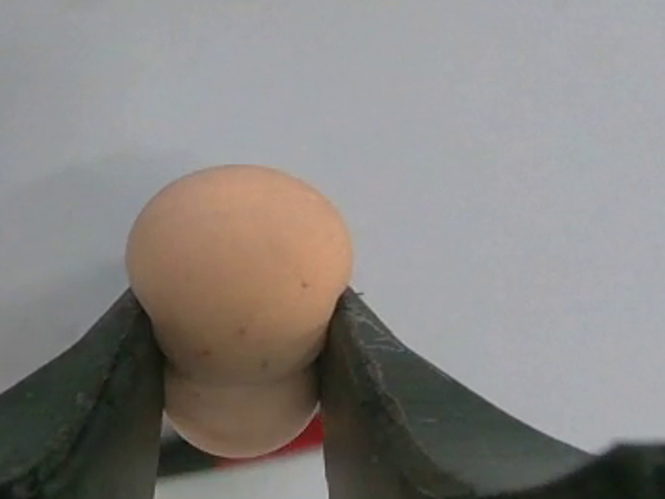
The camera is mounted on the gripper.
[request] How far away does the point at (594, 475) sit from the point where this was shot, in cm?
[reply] 3.7 cm
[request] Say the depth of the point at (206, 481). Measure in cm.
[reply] 28.5 cm
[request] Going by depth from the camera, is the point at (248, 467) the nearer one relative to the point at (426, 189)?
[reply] No
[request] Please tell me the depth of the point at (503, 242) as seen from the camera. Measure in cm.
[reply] 21.4 cm
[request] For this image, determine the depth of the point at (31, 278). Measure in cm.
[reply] 27.4 cm
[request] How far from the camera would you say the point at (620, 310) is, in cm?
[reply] 21.2 cm
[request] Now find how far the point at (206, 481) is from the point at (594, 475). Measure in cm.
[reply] 26.3 cm
